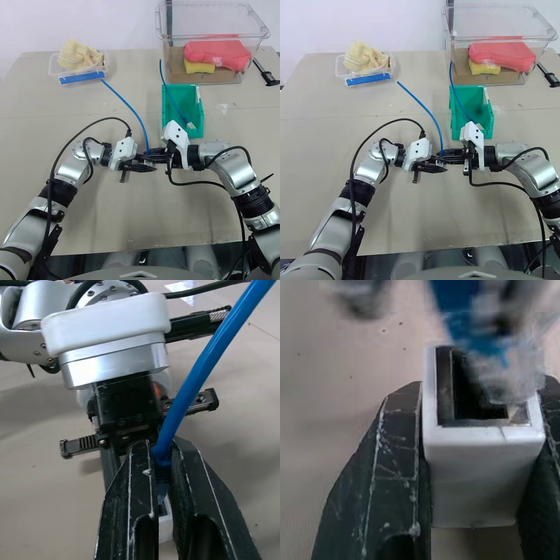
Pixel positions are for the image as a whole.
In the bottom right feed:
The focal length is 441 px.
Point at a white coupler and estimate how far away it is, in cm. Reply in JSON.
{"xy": [480, 467], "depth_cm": 7.1}
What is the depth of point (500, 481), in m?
0.074
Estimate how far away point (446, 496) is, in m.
0.078
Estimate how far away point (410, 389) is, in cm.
8.8
